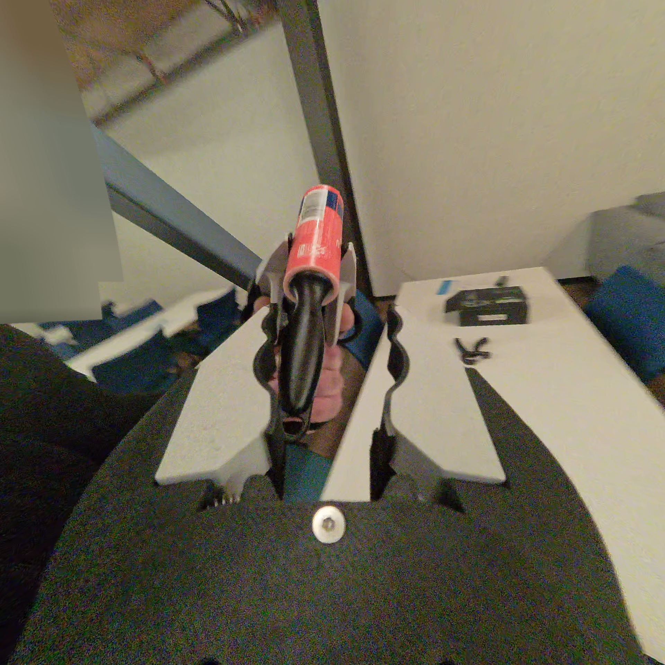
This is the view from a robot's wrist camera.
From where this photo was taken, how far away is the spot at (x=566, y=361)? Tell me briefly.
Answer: Somewhere near 0.87 meters.
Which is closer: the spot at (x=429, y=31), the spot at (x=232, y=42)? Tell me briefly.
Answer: Looks like the spot at (x=429, y=31).
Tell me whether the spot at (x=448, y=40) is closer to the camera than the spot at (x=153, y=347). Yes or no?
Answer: no
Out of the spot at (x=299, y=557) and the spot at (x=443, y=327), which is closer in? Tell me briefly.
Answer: The spot at (x=299, y=557), by the look of it.
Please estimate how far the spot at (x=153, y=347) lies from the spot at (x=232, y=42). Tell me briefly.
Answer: They're about 2.99 meters apart.
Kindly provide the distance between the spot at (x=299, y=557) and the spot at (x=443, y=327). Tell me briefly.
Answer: Around 1.28 meters.
